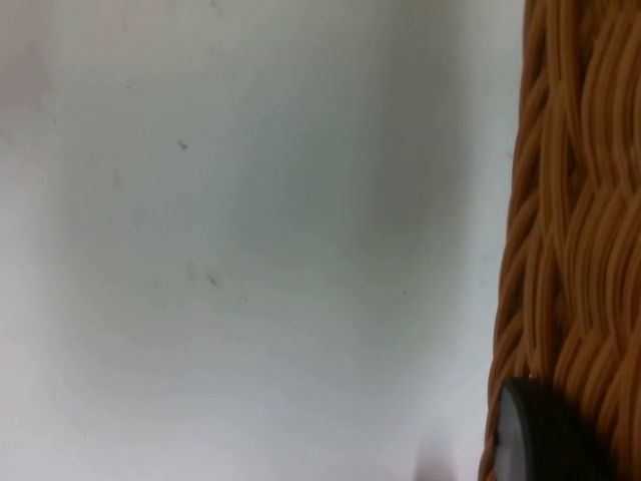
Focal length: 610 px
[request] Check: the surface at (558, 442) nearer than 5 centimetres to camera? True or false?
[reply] False
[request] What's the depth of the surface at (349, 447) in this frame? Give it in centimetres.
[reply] 32 centimetres
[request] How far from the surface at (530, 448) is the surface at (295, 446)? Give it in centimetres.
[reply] 20 centimetres
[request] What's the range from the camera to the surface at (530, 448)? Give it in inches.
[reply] 4 inches
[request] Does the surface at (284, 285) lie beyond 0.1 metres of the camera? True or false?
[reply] True
